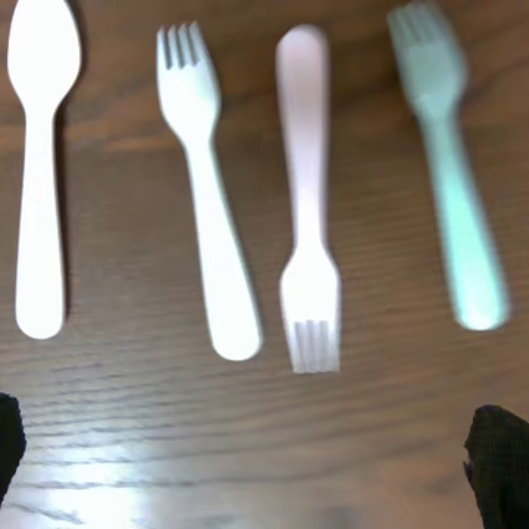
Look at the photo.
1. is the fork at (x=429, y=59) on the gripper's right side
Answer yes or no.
yes
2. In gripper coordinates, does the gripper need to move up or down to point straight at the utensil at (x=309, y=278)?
In the gripper frame, pointing straight at the utensil at (x=309, y=278) requires the gripper to move down.
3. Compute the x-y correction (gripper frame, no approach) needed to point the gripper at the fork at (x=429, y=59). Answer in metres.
The alignment correction needed for the fork at (x=429, y=59) in the gripper's frame is 0.086 metres right and 0.066 metres up.
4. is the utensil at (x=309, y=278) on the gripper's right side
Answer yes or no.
yes
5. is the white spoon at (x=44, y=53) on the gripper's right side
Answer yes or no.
no
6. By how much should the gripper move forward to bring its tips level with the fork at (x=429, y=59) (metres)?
The fork at (x=429, y=59): 0.168 metres.
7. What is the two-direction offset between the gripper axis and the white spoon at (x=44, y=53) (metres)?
It's 0.092 metres left and 0.068 metres up in the gripper's frame.
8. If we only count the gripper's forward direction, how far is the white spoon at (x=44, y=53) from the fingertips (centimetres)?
16.8 centimetres in the pointing direction.
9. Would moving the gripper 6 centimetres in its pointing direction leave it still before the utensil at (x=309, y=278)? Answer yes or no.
yes
